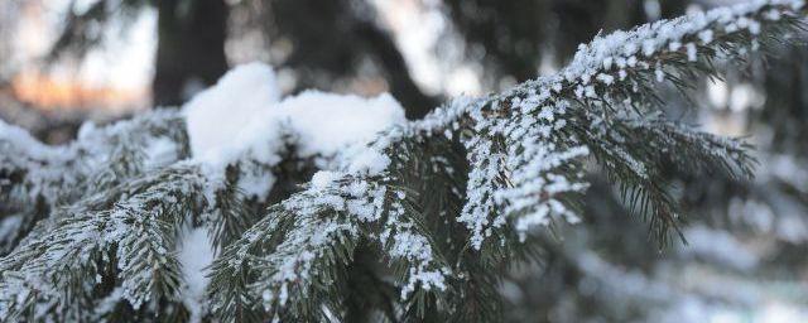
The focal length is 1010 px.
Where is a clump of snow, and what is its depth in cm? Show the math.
Location: (277, 124)
Edge pixels: (188, 129), (403, 119)
Apparent size = sqrt((403 - 188)**2 + (129 - 119)**2) = 215 px
Physical size ~ 14.0 cm
Distance = focal length * physical size / apparent size = 1010 * 14.0 / 215 = 65.8 cm
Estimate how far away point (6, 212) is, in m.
0.687
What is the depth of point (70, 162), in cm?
68.7
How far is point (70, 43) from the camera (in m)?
0.950
